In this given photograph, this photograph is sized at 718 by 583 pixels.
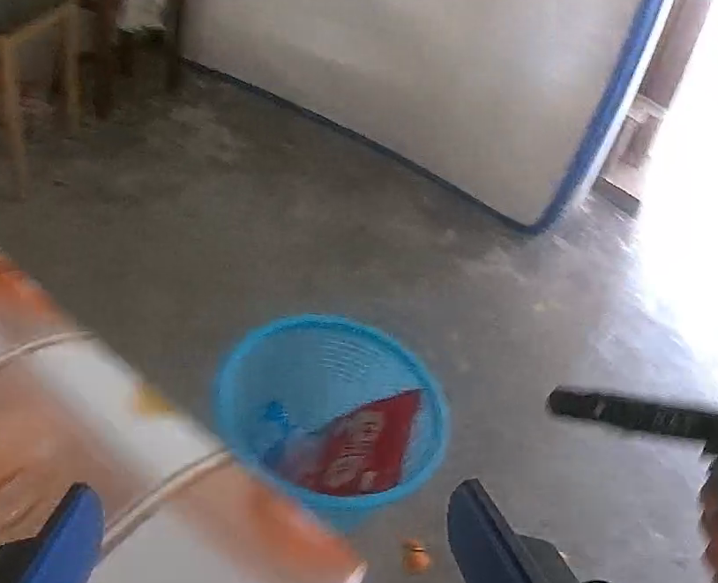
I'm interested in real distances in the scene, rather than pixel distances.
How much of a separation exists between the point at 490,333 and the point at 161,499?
93.8 centimetres

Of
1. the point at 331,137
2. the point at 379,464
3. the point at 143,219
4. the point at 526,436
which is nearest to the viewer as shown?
the point at 379,464

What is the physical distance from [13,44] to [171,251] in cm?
54.0

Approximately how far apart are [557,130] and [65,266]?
1153 mm

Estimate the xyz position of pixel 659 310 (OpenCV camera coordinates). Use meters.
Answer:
(0.836, 0.029, 1.338)

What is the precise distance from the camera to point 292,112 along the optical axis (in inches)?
63.56

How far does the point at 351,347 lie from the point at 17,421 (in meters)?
0.504

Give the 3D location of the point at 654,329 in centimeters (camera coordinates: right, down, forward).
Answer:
(77.6, 7.7, 126.2)

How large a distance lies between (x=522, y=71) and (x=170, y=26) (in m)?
0.968

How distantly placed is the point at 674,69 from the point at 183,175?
2.021 meters

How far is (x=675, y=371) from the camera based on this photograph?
3.793ft

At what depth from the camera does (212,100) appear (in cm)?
157.7

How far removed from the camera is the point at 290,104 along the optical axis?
5.294 feet

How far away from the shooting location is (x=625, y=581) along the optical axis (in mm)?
722

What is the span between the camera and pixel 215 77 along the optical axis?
1721 mm

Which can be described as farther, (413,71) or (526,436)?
(413,71)

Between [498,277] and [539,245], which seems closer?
[498,277]

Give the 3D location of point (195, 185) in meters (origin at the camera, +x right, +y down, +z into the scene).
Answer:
(-0.370, -0.250, 1.198)

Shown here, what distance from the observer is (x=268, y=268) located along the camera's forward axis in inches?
40.91

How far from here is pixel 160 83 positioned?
160.7 centimetres

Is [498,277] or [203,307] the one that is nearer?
[203,307]

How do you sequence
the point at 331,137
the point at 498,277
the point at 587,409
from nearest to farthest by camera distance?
the point at 587,409 < the point at 498,277 < the point at 331,137

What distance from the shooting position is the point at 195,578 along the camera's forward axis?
16.8 centimetres
